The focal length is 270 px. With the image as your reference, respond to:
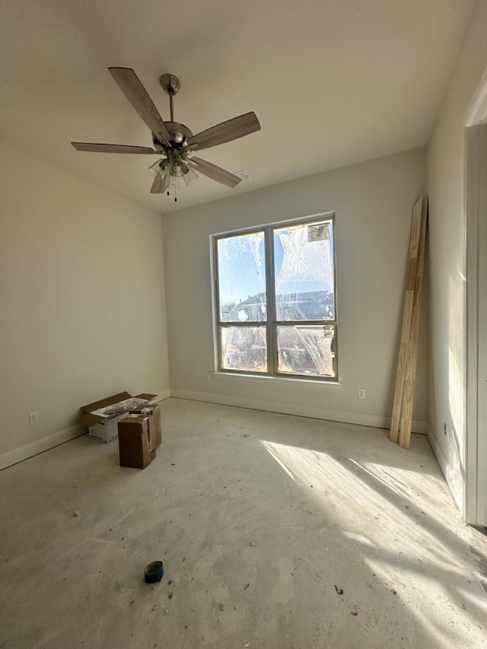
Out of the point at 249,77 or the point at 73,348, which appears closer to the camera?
the point at 249,77

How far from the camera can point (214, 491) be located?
79.3 inches

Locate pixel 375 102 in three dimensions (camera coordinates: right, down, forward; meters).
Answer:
(1.02, -1.71, 2.05)

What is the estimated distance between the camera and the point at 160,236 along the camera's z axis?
13.7ft

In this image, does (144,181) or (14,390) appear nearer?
(14,390)

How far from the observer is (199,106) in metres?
2.02

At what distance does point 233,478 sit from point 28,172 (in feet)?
11.2

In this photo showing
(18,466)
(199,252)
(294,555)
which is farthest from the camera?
(199,252)

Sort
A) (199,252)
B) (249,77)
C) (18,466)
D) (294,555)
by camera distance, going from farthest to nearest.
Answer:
(199,252), (18,466), (249,77), (294,555)

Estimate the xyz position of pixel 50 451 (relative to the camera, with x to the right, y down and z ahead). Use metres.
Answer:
(-1.94, 1.28, 2.69)

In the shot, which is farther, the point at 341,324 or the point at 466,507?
the point at 341,324

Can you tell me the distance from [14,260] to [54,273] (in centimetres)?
35

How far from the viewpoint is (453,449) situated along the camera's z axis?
6.18ft

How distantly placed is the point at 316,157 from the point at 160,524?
136 inches

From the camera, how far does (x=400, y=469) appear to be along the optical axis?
7.27 feet

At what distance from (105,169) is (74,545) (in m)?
3.26

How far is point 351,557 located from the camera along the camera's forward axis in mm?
1448

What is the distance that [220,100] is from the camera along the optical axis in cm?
198

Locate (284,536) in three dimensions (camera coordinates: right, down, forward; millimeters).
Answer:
(248, 1268, 1593)

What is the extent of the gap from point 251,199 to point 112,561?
3705mm

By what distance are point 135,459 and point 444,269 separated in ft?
9.93

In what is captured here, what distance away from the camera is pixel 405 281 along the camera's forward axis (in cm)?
277

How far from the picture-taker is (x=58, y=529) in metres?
1.69
